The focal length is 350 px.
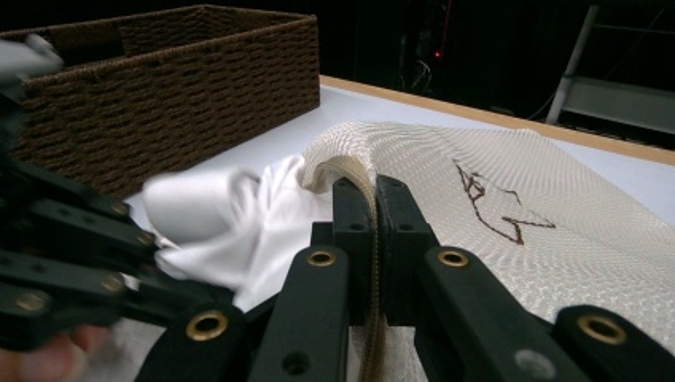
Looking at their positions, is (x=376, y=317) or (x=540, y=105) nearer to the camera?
(x=376, y=317)

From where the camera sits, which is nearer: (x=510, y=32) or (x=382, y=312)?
(x=382, y=312)

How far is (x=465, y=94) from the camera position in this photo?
1.680 metres

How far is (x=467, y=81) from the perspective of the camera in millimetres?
1652

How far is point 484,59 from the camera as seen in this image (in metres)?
1.550

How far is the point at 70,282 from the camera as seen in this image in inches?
4.62

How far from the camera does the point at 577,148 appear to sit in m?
0.383

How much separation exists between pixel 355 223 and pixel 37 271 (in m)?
0.113

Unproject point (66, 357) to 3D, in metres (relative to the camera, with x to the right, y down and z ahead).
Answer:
(-0.107, 0.066, 0.136)

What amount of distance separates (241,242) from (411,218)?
3.42 inches

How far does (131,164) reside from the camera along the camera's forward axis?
12.67 inches

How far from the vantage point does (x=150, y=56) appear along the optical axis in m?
0.303

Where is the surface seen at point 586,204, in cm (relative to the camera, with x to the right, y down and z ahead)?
(20.0, 1.1, 27.5)

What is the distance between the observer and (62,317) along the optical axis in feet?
0.381

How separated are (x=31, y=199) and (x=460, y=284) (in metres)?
0.165

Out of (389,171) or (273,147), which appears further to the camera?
(273,147)

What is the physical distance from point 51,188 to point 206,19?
0.519m
